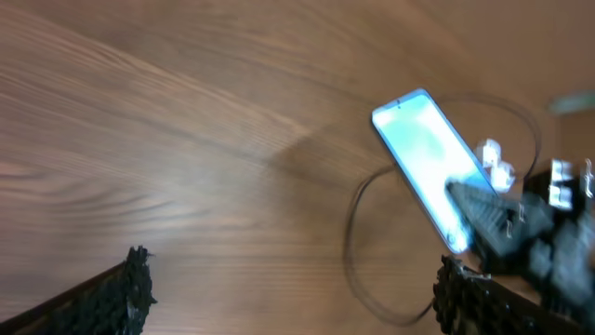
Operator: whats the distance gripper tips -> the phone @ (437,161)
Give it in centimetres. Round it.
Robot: approx 26 centimetres
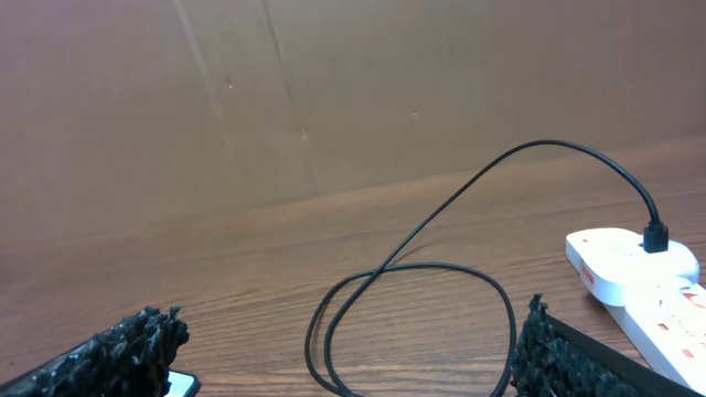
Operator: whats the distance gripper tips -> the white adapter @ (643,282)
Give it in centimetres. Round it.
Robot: approx 27 centimetres
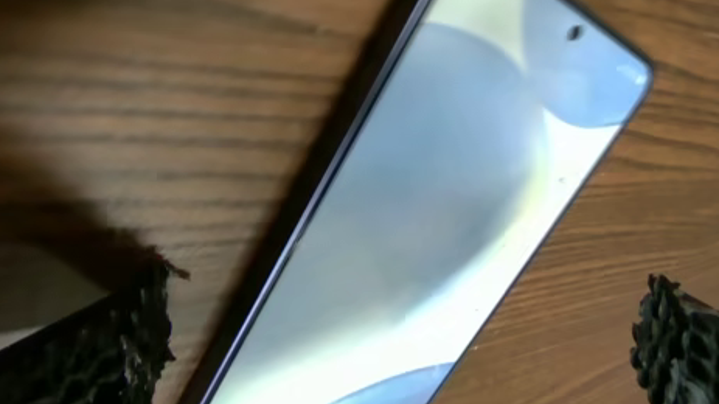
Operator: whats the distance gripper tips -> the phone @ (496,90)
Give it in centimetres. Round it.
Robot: approx 5 centimetres
